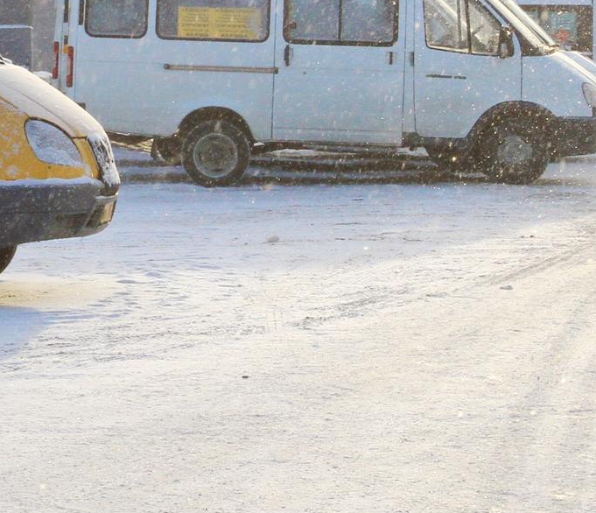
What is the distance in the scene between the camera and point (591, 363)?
24.9ft

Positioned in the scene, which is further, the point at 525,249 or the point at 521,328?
the point at 525,249

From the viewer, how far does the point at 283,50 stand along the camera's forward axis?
17511mm

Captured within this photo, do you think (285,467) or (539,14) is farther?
(539,14)

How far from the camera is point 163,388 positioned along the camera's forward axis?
705 centimetres

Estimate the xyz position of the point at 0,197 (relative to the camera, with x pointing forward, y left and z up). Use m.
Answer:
(9.16, 1.58, 0.31)

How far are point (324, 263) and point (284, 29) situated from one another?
666 cm

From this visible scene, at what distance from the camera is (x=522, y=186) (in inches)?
685

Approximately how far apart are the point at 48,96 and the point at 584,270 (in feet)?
11.6

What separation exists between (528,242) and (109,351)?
16.8 feet

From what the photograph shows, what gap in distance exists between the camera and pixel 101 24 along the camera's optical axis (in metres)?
17.6

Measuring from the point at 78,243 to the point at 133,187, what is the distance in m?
5.28

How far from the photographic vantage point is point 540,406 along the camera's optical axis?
668 centimetres

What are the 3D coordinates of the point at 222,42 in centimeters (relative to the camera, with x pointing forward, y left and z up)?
(1755, 76, 216)

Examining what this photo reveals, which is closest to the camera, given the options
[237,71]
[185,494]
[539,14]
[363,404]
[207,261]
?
[185,494]

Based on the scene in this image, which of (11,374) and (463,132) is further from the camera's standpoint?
(463,132)

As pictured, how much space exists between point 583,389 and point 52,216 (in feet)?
11.2

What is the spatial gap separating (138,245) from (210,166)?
535 cm

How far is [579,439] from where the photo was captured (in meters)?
6.12

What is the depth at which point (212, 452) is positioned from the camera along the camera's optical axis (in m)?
5.90

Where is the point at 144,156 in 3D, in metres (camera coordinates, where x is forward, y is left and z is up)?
(22.66, 2.00, 1.31)

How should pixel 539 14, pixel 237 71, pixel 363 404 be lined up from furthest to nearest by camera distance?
pixel 539 14, pixel 237 71, pixel 363 404

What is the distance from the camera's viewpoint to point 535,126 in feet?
57.7
